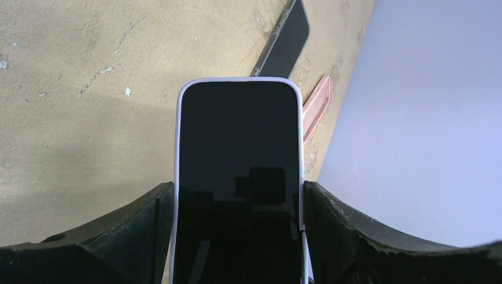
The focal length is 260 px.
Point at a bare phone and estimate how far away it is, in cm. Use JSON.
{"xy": [237, 245], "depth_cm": 14.3}
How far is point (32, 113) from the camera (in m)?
0.148
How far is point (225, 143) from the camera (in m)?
0.146
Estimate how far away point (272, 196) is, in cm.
14.5
